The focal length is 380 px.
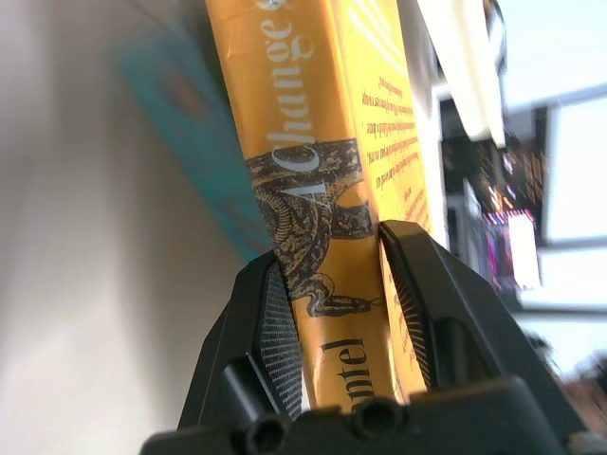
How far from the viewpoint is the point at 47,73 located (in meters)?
0.08

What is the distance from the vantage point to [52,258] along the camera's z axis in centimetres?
8.7

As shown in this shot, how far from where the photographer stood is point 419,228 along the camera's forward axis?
92 millimetres

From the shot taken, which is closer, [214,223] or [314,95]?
[314,95]

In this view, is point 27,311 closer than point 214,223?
Yes

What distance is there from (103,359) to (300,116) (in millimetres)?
81

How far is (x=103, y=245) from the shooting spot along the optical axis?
97 millimetres

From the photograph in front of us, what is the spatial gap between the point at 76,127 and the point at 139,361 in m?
0.07

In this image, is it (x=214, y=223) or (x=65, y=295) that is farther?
(x=214, y=223)

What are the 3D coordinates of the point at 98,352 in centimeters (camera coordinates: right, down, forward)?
(-5.4, 3.2, 9.7)

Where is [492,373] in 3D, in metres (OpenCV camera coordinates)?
(0.032, 0.025, 0.064)

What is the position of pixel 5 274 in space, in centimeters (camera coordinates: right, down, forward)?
(-6.4, 1.0, 7.9)

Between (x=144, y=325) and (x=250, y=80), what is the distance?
74 mm

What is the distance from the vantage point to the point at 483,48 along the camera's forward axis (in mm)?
319

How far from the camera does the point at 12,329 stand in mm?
81

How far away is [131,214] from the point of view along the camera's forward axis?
0.10 meters

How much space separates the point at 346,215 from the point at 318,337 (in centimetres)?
3.3

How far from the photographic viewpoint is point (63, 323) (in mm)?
90

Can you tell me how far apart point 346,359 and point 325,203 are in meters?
0.04

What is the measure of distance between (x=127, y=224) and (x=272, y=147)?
0.05 metres

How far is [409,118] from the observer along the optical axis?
7.11 inches
